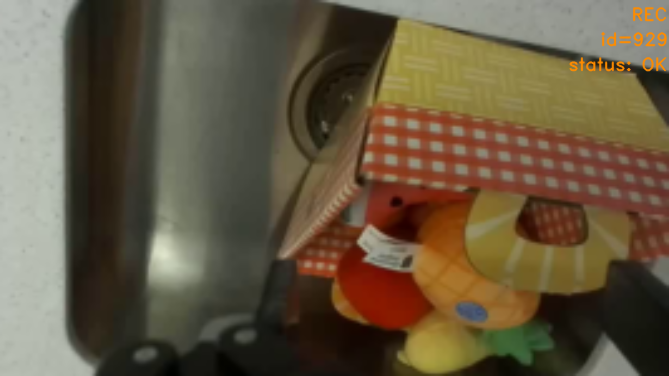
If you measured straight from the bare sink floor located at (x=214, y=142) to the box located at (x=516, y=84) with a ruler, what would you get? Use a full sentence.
The distance of the bare sink floor located at (x=214, y=142) from the box located at (x=516, y=84) is about 17 centimetres.

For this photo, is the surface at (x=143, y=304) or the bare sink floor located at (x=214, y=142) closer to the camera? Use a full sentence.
Comparing the surface at (x=143, y=304) and the bare sink floor located at (x=214, y=142), the smaller distance from the camera belongs to the bare sink floor located at (x=214, y=142).

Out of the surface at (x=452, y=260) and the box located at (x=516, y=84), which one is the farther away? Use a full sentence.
Of the pair the surface at (x=452, y=260) and the box located at (x=516, y=84), the one farther out is the surface at (x=452, y=260).

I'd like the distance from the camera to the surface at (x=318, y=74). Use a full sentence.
From the viewpoint of this photo, the surface at (x=318, y=74) is 32 centimetres away.

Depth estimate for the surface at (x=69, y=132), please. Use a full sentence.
The distance from the camera to the surface at (x=69, y=132) comes out to 31 centimetres.

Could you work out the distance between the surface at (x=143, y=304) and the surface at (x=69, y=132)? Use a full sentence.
distance from the surface at (x=143, y=304) to the surface at (x=69, y=132) is roughly 14 centimetres

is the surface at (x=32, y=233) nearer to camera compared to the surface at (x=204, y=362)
No.

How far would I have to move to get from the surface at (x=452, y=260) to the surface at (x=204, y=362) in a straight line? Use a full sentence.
A straight line from the surface at (x=452, y=260) to the surface at (x=204, y=362) would be 27 centimetres long.

